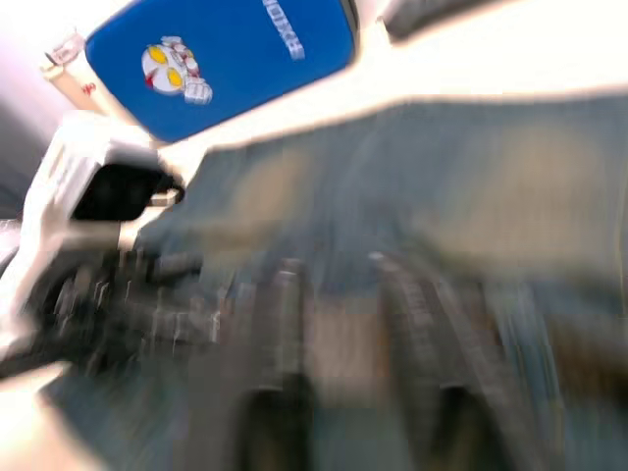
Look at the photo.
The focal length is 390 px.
<question>Tell me which of the spot at pixel (563,192) and the spot at pixel (118,79) is more distant from the lens.</question>
<answer>the spot at pixel (118,79)</answer>
<question>Give the depth of the spot at pixel (505,199) relative to the camera.</question>
<answer>263mm</answer>
<question>If you measured from the camera, would the spot at pixel (321,71) or the spot at pixel (477,368) be closer?</question>
<answer>the spot at pixel (477,368)</answer>
<question>Please tell me whether the spot at pixel (470,330) or the spot at pixel (397,194) is farther from the camera.</question>
<answer>the spot at pixel (397,194)</answer>
<question>Find the real distance, not the image one, between the spot at pixel (477,368) and the spot at pixel (470,330).</question>
<answer>8mm</answer>
